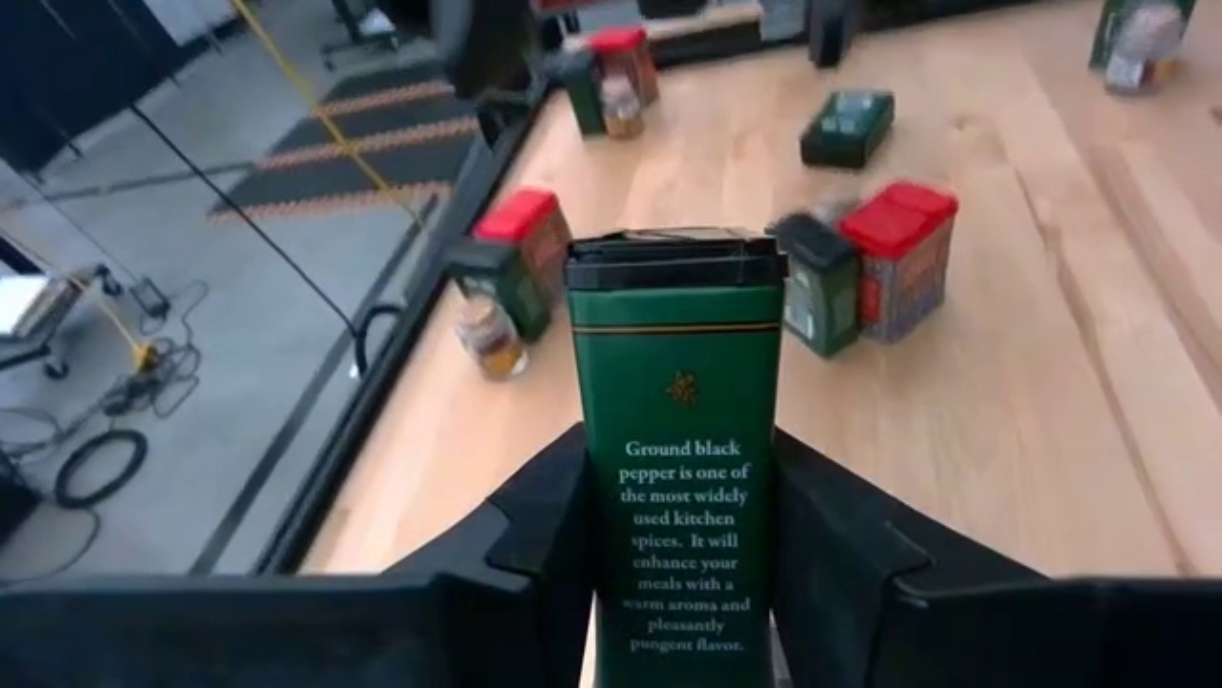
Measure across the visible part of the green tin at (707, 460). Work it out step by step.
Actual size ≈ 2.5 cm
Edges: (590, 460), (772, 460)
Size in the image = 772 - 590 = 182 px
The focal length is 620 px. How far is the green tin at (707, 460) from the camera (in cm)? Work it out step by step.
Depth = focal length · actual size / size in the image = 620 · 2.5 / 182 = 8.5 cm
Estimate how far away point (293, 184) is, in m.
3.070
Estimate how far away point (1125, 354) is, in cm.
35.7
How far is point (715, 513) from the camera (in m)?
0.086
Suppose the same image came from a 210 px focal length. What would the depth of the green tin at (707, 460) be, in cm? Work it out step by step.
Depth = focal length · actual size / size in the image = 210 · 2.5 / 182 = 2.9 cm
